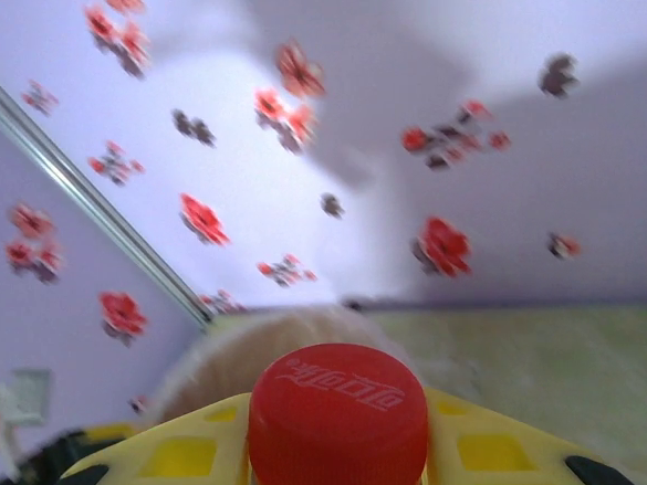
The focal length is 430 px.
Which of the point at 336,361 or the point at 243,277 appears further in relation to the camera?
the point at 243,277

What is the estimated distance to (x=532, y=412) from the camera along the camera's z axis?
515mm

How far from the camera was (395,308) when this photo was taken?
755 mm

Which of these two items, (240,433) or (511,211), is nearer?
(240,433)

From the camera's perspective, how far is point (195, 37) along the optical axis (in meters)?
0.527

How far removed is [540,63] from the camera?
417 millimetres

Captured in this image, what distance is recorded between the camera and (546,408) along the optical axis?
510 mm

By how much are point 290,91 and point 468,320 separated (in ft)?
1.381

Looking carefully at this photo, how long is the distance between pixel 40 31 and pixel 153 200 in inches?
11.79

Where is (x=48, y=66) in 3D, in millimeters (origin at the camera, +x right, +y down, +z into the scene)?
(-411, -263, 642)

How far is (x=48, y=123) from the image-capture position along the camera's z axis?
73.1 centimetres

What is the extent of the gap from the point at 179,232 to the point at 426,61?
1.857 ft

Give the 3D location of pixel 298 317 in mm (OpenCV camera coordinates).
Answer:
(-23, 68, 387)

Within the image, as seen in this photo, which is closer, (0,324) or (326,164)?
(326,164)

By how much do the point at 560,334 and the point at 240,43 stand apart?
0.553 metres

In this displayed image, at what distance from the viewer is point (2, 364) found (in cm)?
69.2

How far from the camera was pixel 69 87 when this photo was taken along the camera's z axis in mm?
657
